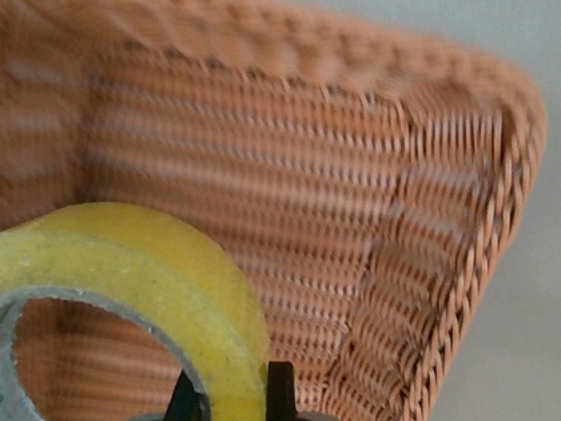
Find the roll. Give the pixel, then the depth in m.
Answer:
(70,349), 0.305 m

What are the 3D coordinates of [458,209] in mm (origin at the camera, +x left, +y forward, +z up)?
(-81, 236, 1)

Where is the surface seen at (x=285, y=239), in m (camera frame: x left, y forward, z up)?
(-0.002, 0.282, -0.016)

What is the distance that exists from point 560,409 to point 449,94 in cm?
22.9

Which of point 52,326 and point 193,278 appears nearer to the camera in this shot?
point 193,278

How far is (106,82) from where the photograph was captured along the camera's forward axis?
0.837 ft

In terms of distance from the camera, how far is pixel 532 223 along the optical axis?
287 mm

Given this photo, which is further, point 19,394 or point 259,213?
point 259,213

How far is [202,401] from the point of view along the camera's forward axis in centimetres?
13.3

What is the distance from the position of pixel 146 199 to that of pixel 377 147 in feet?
0.408

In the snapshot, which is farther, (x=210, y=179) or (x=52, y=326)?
(x=52, y=326)

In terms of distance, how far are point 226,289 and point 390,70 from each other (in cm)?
13.5

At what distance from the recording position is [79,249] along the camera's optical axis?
0.390 ft

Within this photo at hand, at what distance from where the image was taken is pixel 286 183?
27.2 cm

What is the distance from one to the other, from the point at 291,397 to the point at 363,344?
155 mm

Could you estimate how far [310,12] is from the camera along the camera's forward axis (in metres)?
0.203

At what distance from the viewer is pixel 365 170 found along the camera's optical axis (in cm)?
27.1

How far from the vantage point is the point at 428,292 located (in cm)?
24.9
